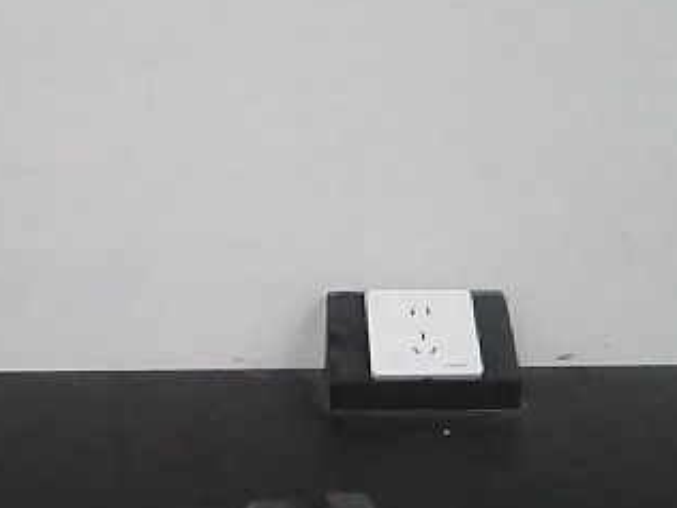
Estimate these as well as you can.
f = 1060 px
Prompt: What's the depth of pixel [615, 144] in this frame? Use centimeters.
Response: 84.3 centimetres.

Prompt: What's the depth of pixel [472, 421] in this frame? Use centimeters.
Response: 78.3 centimetres.

Prompt: What's the depth of pixel [118, 181] in this frame? Use centimeters.
Response: 82.6 centimetres.

Prompt: What's the depth of pixel [519, 20] in this frame? Use centimeters.
Response: 80.9 centimetres.

Prompt: What's the depth of pixel [127, 202] in this frame? Use centimeters.
Response: 83.2 centimetres.

Prompt: What's the depth of pixel [101, 20] in this frame? Use centimeters.
Response: 78.9 centimetres.

